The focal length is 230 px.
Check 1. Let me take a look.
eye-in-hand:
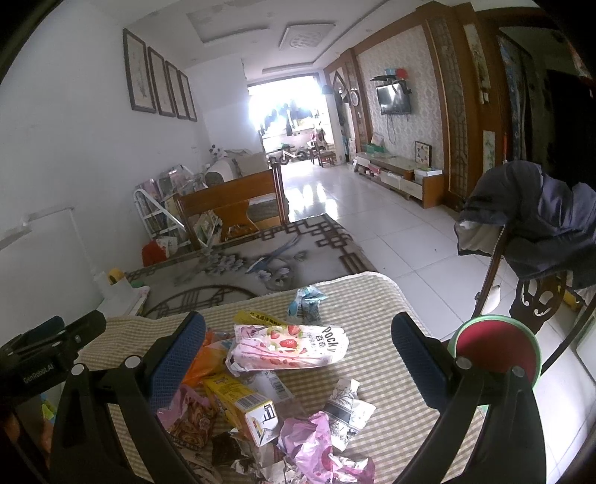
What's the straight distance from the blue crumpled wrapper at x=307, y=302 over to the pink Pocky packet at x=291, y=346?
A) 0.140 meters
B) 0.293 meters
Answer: A)
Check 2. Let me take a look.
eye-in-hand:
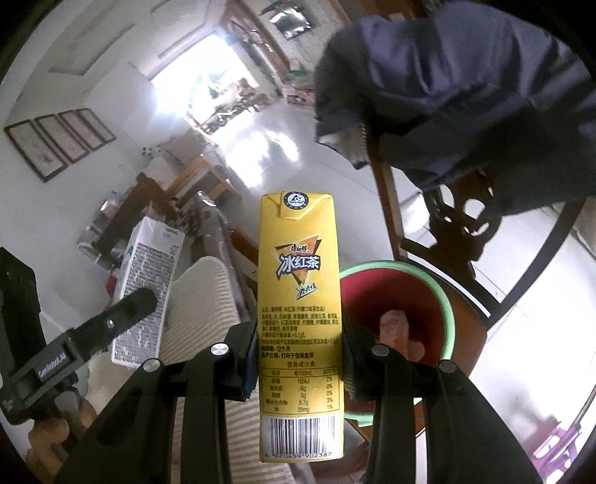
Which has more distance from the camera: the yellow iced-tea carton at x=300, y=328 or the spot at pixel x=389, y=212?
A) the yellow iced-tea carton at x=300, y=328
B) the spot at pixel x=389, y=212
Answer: B)
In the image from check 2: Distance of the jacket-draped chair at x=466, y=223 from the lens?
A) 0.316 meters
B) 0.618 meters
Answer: A)
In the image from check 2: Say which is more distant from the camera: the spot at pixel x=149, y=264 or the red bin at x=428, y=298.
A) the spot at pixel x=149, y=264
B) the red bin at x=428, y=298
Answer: B)
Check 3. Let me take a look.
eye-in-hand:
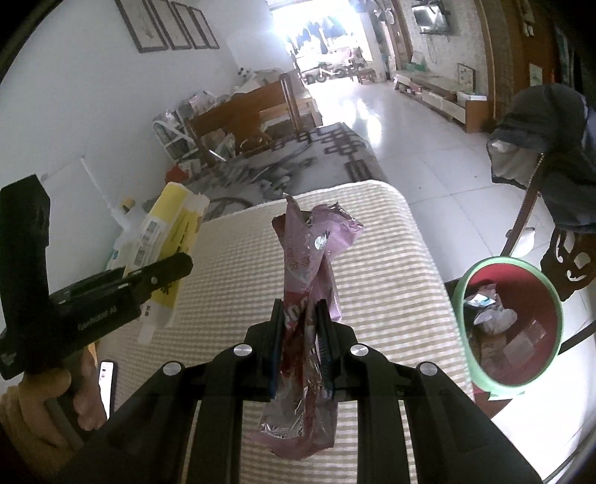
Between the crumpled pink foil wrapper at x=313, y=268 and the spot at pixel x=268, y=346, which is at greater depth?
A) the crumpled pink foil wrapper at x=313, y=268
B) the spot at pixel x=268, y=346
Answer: A)
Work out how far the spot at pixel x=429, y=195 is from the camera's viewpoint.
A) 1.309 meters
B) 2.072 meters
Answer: A)
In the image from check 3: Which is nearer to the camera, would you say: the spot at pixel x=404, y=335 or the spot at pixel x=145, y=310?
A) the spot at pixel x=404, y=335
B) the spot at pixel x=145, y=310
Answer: B)
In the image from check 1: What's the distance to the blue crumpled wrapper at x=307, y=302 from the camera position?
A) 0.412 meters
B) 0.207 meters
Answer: A)
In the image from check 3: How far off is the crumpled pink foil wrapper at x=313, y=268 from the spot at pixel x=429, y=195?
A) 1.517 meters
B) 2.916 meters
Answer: A)
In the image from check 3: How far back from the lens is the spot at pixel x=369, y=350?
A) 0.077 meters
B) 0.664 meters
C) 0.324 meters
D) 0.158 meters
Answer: A)
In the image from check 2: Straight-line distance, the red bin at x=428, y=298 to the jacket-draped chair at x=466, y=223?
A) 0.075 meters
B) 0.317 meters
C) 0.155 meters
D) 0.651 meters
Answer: C)
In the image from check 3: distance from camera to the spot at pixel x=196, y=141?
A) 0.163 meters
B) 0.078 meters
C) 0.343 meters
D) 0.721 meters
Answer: D)
